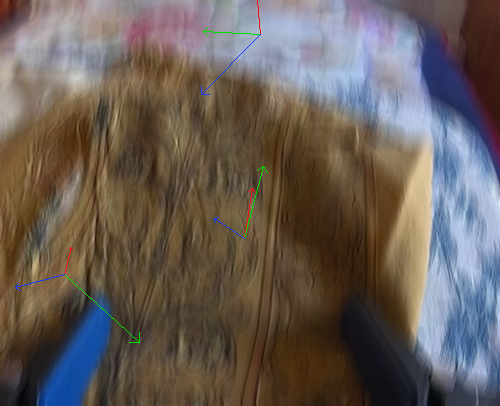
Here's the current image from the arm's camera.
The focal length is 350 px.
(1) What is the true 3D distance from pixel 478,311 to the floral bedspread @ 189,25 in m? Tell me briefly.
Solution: Approximately 1.002 metres.
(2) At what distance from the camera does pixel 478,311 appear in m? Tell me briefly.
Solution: Roughly 0.119 metres from the viewpoint.
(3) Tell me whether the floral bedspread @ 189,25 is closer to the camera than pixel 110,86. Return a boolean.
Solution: false
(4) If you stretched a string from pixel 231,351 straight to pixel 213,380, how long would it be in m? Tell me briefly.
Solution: Looks like 0.011 metres.
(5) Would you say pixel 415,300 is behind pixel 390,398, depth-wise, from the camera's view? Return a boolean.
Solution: true
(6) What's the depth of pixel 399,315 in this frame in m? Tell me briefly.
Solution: 0.104 metres or so.
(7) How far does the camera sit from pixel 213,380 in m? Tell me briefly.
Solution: Roughly 0.100 metres.
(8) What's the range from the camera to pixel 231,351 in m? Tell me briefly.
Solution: That's 0.107 metres.
